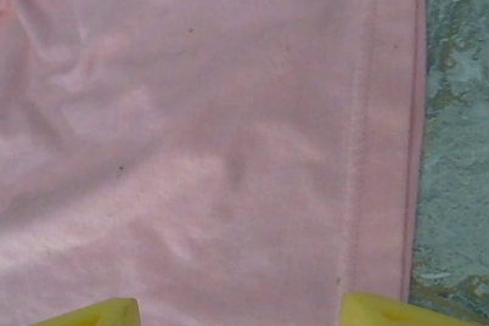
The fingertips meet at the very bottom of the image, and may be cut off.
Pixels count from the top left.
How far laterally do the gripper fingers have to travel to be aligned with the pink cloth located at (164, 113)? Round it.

left by 0.04m

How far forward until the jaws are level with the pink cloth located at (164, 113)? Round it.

0.15m

